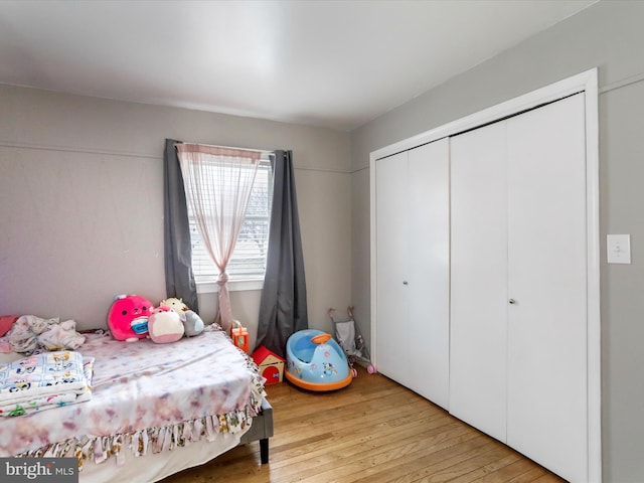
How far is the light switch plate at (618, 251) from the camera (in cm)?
170.9
